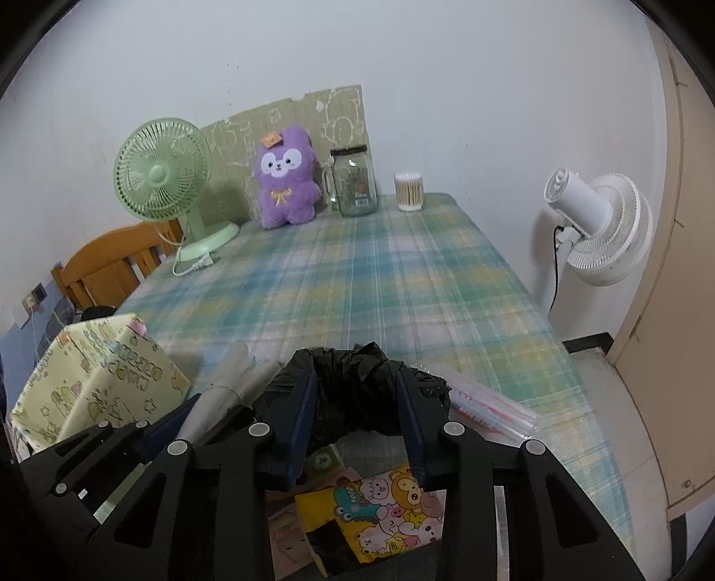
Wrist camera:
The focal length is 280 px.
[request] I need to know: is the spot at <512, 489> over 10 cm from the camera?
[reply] No
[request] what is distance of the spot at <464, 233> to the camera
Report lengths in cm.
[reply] 40.6 cm
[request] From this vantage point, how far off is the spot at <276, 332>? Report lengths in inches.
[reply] 11.4 in
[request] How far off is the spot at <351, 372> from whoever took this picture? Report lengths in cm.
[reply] 12.8 cm
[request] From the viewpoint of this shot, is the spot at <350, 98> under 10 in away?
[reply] No
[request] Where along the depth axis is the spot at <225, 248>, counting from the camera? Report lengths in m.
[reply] 0.531 m
